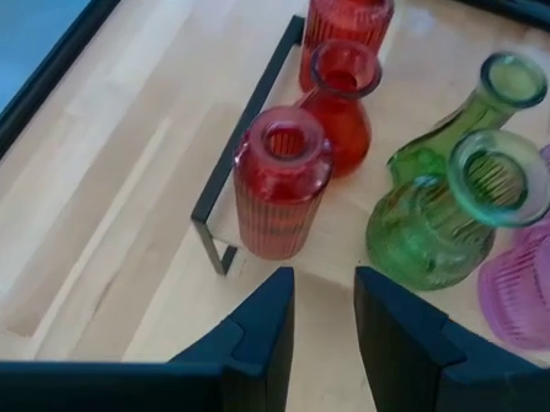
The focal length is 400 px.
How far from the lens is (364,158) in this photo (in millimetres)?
301

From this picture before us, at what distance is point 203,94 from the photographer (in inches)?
20.67

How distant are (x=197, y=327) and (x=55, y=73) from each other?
37.4 centimetres

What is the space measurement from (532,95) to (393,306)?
186 mm

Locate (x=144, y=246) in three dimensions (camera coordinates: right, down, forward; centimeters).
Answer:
(-14.4, 4.5, 44.5)

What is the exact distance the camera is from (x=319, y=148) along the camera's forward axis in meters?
0.183

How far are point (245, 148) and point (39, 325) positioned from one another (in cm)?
34.8

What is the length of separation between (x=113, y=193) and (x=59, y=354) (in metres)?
0.179

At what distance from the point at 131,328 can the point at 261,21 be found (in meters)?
0.446

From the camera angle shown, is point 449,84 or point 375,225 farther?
point 449,84

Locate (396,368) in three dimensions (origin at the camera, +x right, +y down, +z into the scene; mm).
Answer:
(23, 31, 73)

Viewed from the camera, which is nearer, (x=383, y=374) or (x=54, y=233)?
(x=383, y=374)

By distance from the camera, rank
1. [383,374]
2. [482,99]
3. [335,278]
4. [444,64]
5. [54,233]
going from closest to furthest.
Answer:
[383,374] → [482,99] → [335,278] → [54,233] → [444,64]

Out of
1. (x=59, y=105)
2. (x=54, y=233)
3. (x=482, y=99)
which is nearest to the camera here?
(x=482, y=99)

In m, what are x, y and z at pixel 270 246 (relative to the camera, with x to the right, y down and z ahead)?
(-0.003, 0.026, 0.259)

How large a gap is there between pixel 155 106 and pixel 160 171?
0.094 meters

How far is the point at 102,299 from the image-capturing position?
1.383 feet

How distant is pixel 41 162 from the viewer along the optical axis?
18.78 inches

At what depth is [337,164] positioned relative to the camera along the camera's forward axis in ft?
0.951

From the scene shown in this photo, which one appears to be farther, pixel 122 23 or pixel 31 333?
pixel 122 23

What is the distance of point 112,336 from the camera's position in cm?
40.8

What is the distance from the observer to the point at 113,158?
484mm

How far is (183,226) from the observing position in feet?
1.495
